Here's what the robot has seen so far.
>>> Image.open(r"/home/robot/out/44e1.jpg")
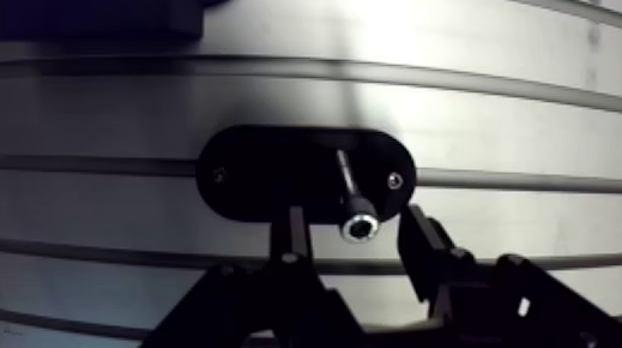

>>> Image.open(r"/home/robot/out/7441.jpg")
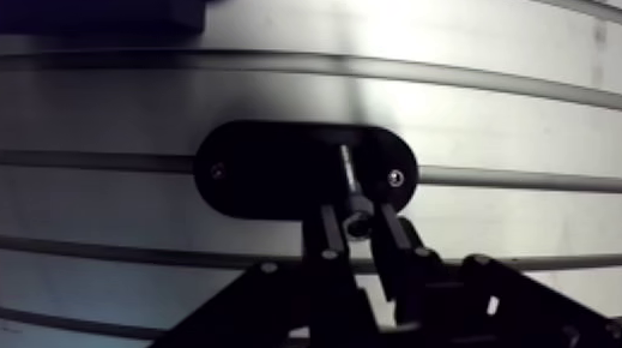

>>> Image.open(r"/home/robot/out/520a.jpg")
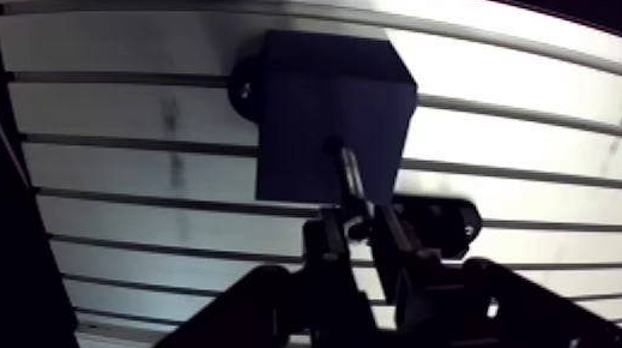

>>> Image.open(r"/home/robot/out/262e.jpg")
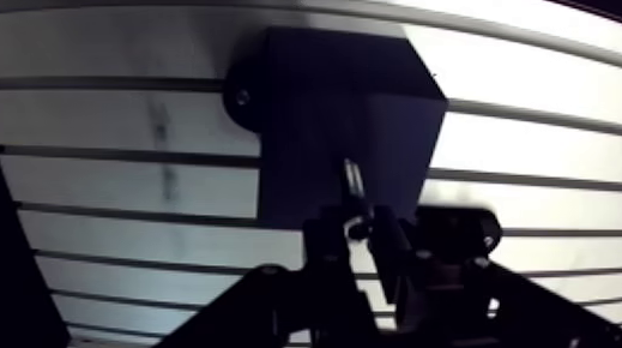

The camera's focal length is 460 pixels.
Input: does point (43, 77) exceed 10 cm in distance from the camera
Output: Yes
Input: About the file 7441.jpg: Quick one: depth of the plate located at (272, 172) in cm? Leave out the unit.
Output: 20.4
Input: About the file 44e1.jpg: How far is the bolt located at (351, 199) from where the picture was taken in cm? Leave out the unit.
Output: 17.9
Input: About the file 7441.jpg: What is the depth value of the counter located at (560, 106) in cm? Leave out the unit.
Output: 22.1
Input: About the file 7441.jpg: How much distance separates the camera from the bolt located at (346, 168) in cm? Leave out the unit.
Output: 19.4
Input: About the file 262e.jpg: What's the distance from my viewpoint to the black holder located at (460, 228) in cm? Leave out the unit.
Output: 30.5
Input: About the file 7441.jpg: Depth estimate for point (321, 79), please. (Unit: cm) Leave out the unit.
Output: 20.9
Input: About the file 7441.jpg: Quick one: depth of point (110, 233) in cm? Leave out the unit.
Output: 21.9
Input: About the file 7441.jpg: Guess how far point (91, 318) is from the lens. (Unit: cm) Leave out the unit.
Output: 23.1
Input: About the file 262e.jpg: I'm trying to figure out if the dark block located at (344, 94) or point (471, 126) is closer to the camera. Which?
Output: dark block located at (344, 94)
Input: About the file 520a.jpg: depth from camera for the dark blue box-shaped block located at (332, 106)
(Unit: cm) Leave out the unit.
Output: 21.6
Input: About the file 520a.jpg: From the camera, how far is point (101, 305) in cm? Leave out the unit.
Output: 40.1
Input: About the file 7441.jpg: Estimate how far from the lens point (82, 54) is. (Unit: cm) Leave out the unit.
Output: 19.6
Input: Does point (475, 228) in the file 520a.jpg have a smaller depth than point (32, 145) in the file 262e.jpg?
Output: No
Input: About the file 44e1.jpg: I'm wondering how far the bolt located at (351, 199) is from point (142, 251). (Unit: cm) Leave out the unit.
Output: 11.8
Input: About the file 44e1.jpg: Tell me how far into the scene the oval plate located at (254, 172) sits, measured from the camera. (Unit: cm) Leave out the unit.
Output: 20.8
